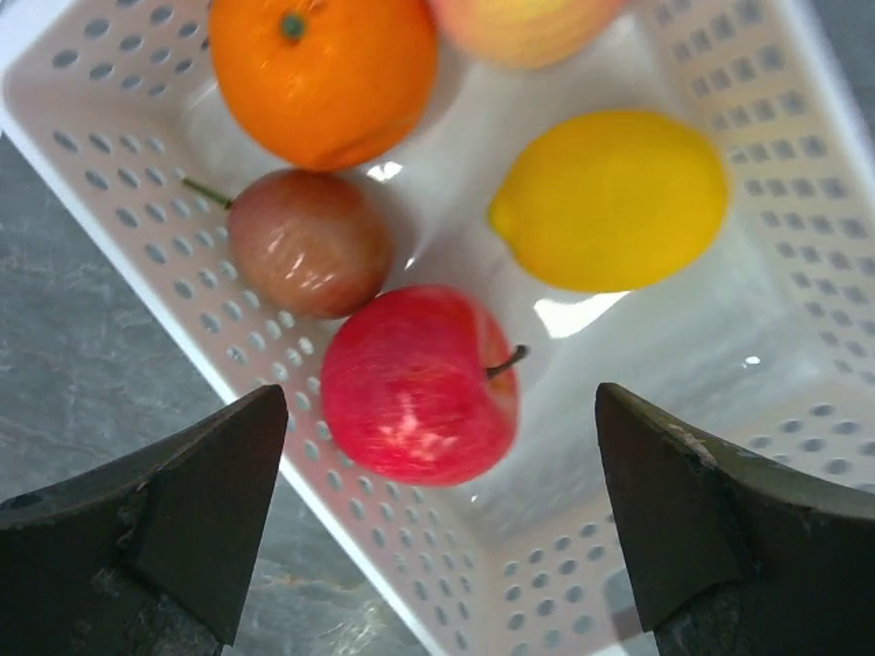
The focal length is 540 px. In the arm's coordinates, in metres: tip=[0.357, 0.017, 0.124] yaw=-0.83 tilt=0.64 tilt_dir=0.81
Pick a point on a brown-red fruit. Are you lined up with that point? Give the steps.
Brown-red fruit: pixel (308, 242)
Spot straight below the gripper: (443, 361)
Error right in the image ≈ -0.049 m
Error up in the image ≈ 0.038 m
Image right, in the arm's axes = (cos(yaw), sin(yaw)) = (cos(-0.83), sin(-0.83)) = (0.675, -0.738)
Image up, in the arm's axes = (-sin(yaw), cos(yaw)) = (0.738, 0.675)
Move = error right · image right + error up · image up = -0.049 · (0.675, -0.738) + 0.038 · (0.738, 0.675) = (-0.005, 0.062) m
Target = tip + move = (0.357, 0.017) + (-0.005, 0.062) = (0.352, 0.079) m
Distance to move = √((-0.005)² + 0.062²) = 0.062 m
Lined up (within 0.02 m)? 0.062 ≥ 0.02, so no
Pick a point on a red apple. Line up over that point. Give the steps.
Red apple: pixel (417, 386)
Spot straight below the gripper: (443, 361)
Error right in the image ≈ -0.009 m
Error up in the image ≈ -0.008 m
Image right, in the arm's axes = (cos(yaw), sin(yaw)) = (cos(-0.83), sin(-0.83)) = (0.675, -0.738)
Image up, in the arm's axes = (-sin(yaw), cos(yaw)) = (0.738, 0.675)
Move = error right · image right + error up · image up = -0.009 · (0.675, -0.738) + (-0.008) · (0.738, 0.675) = (-0.012, 0.001) m
Target = tip + move = (0.357, 0.017) + (-0.012, 0.001) = (0.345, 0.018) m
Distance to move = √((-0.012)² + 0.001²) = 0.012 m
Lined up before moving (within 0.02 m)? 0.012 < 0.02, so yes
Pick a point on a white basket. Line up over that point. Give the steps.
White basket: pixel (451, 574)
Spot straight below the gripper: (443, 361)
Error right in the image ≈ 0.000 m
Error up in the image ≈ -0.115 m
Image right, in the arm's axes = (cos(yaw), sin(yaw)) = (cos(-0.83), sin(-0.83)) = (0.675, -0.738)
Image up, in the arm's axes = (-sin(yaw), cos(yaw)) = (0.738, 0.675)
Move = error right · image right + error up · image up = 0.000 · (0.675, -0.738) + (-0.115) · (0.738, 0.675) = (-0.085, -0.078) m
Target = tip + move = (0.357, 0.017) + (-0.085, -0.078) = (0.272, -0.061) m
Distance to move = √((-0.085)² + (-0.078)²) = 0.115 m
Lined up before moving (within 0.02 m)? 0.115 ≥ 0.02, so no
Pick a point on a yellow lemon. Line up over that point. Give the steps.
Yellow lemon: pixel (609, 201)
Spot straight below the gripper: (443, 361)
Error right in the image ≈ 0.058 m
Error up in the image ≈ 0.051 m
Image right, in the arm's axes = (cos(yaw), sin(yaw)) = (cos(-0.83), sin(-0.83)) = (0.675, -0.738)
Image up, in the arm's axes = (-sin(yaw), cos(yaw)) = (0.738, 0.675)
Move = error right · image right + error up · image up = 0.058 · (0.675, -0.738) + 0.051 · (0.738, 0.675) = (0.077, -0.008) m
Target = tip + move = (0.357, 0.017) + (0.077, -0.008) = (0.434, 0.009) m
Distance to move = √(0.077² + (-0.008)²) = 0.077 m
Lined up before moving (within 0.02 m)? 0.077 ≥ 0.02, so no
